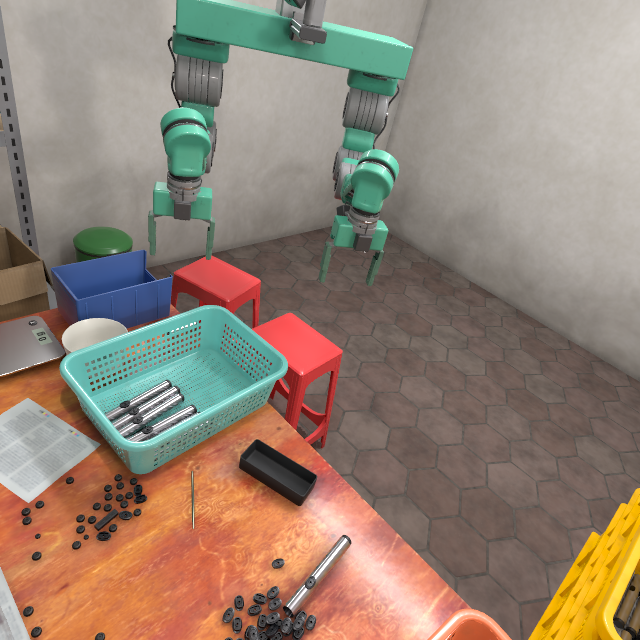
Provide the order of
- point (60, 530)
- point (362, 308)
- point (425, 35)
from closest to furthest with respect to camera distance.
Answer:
point (60, 530) → point (362, 308) → point (425, 35)

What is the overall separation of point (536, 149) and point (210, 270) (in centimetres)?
214.9

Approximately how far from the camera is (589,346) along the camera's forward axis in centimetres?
295.6

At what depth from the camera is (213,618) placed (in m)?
0.71

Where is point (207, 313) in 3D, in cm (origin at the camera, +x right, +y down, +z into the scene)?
(-27.0, -1.6, 113.8)

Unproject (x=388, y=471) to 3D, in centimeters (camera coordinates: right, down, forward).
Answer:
(27.5, 60.7, 190.1)

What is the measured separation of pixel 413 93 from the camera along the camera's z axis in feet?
10.88

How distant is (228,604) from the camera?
2.406 ft

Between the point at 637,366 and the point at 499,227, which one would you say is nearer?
the point at 637,366

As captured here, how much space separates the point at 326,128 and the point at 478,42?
1.05 m

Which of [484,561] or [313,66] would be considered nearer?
[484,561]

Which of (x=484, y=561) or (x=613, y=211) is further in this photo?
(x=613, y=211)

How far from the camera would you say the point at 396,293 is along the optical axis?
305.6 cm

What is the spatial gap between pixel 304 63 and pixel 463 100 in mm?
1097

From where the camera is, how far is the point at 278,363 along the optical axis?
3.433ft

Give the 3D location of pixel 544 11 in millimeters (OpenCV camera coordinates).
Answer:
(1239, -1703, 2618)

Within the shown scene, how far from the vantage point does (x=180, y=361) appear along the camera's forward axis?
113.1 centimetres

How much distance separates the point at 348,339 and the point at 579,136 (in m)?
1.74

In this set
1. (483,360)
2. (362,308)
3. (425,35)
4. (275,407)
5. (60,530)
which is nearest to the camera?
(60,530)

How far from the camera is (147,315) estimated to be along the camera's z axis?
1207 mm

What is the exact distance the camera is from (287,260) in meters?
3.10

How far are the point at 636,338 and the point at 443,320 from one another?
109.7cm

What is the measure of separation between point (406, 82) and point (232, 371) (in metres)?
2.94
